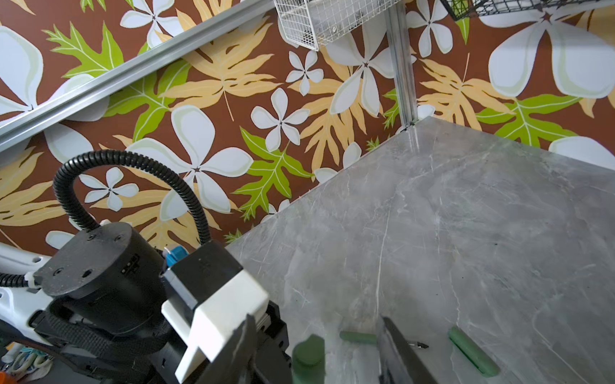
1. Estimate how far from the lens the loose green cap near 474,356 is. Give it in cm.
About 28.1 centimetres.
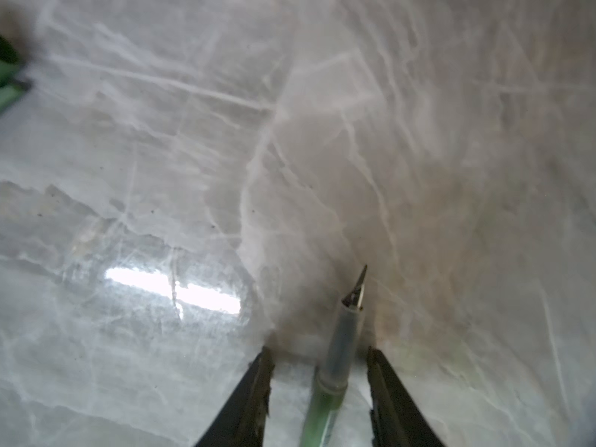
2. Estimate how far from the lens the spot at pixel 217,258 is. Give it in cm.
About 8.9 centimetres.
